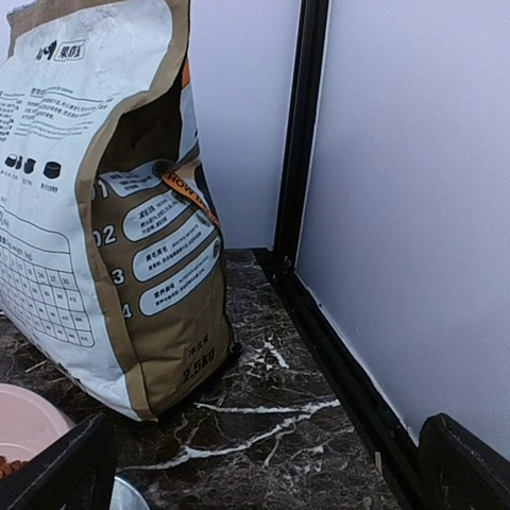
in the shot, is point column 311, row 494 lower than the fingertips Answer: Yes.
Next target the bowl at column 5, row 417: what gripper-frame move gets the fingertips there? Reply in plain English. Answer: 17.3 cm left, 8.7 cm down and 5.5 cm forward in the hand's frame.
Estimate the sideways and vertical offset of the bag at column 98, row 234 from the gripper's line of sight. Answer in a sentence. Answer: Shift it 8.1 cm left and 2.7 cm up.
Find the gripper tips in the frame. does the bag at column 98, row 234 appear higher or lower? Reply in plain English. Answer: In the frame, the bag at column 98, row 234 appears higher than the gripper tips.
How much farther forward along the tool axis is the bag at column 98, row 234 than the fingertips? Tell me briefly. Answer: About 8.8 cm along the axis.
